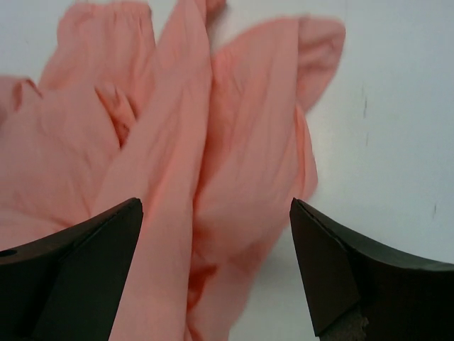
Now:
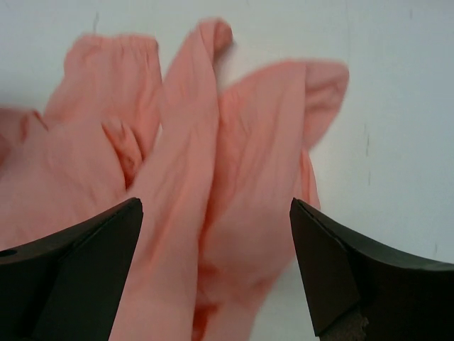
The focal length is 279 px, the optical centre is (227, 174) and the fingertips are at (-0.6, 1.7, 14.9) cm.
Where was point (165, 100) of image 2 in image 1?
[159, 65]
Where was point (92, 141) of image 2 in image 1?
[86, 106]
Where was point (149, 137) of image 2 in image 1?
[143, 103]
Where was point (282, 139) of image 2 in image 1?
[276, 97]
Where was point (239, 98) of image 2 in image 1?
[232, 57]
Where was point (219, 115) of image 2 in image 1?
[212, 75]
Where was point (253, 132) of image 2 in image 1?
[246, 91]
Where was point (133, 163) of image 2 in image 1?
[127, 130]
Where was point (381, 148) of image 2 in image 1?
[379, 109]
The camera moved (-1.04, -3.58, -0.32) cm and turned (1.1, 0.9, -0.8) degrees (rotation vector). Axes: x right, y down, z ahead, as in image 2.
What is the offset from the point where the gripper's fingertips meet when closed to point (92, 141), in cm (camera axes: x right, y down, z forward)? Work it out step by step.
Match in image 1: (86, 106)
Lens distortion: small
Corrected for the turn = (86, 106) rotated by (-1.1, -0.9, 0.8) degrees = (82, 109)
Shift in y = 109 - 141 = -32 px
Pixels from centre = 109 - 174 = -65 px
Depth = (focal length * move down - pixels from centre * move ahead) / shift = (279 * (-3.58) - (-65) * (-0.32)) / (-32) = (-998.82 - 20.8) / (-32) = -1019.62 / (-32) = 31.9 cm
Right of the camera: about -15.6 cm
Down from the camera: about -3.9 cm
Offset = (right, down, depth) - fingertips = (-15.6, -3.9, 31.9) - (-0.6, 1.7, 14.9) = (-15.0, -5.6, 17.0) cm
Between the fingers? no
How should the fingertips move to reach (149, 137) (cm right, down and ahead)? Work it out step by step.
Match in image 1: (143, 103)
Lens distortion: small
Corrected for the turn = (143, 103) rotated by (-1.1, -0.9, 0.8) degrees = (140, 107)
Shift in y = 107 - 137 = -30 px
Pixels from centre = 107 - 174 = -67 px
Depth = (focal length * move down - pixels from centre * move ahead) / shift = (279 * (-3.58) - (-67) * (-0.32)) / (-30) = (-998.82 - 21.44) / (-30) = -1020.26 / (-30) = 34.0 cm
Right of the camera = (x - centre x) * depth / focal length = (149 - 227) * 34.0 / 279 = -9.5 cm
Down from the camera = (y - centre y) * depth / focal length = (137 - 174) * 34.0 / 279 = -4.5 cm
Offset = (right, down, depth) - fingertips = (-9.5, -4.5, 34.0) - (-0.6, 1.7, 14.9) = (-8.9, -6.2, 19.1) cm
Between the fingers? no
